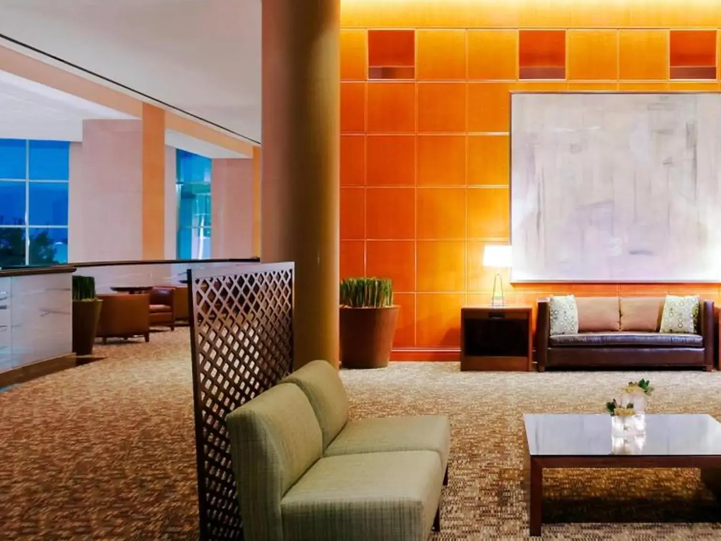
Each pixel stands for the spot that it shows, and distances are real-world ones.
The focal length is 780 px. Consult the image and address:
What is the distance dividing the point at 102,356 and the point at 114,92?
6.06m

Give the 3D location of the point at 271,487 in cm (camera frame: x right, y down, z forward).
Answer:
(-32, 83, 315)

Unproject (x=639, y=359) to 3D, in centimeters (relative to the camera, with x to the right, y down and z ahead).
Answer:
(286, 92, 776)

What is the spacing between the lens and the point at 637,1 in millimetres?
8160

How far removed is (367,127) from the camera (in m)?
8.76

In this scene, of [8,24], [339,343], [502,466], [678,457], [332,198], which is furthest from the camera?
[8,24]

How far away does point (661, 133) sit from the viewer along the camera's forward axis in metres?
8.16

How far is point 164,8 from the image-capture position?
914 cm

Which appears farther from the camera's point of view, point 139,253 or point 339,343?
point 139,253

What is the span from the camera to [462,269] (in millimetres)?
8643

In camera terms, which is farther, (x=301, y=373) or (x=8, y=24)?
(x=8, y=24)

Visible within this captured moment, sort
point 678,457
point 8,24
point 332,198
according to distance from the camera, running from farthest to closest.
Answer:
point 8,24 > point 332,198 > point 678,457

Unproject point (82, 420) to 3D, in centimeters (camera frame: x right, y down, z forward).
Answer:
(-206, 113, 644)

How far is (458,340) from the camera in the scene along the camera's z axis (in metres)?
8.72

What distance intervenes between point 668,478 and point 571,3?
18.8ft

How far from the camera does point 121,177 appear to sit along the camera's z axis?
51.0 feet

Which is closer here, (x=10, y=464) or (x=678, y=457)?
(x=678, y=457)

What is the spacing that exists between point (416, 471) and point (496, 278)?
530 centimetres

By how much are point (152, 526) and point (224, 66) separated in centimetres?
906

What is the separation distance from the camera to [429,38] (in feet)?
28.1

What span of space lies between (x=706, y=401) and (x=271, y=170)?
4.01 m

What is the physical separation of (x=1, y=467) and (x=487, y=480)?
2.96m

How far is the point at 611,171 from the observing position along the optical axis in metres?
8.26
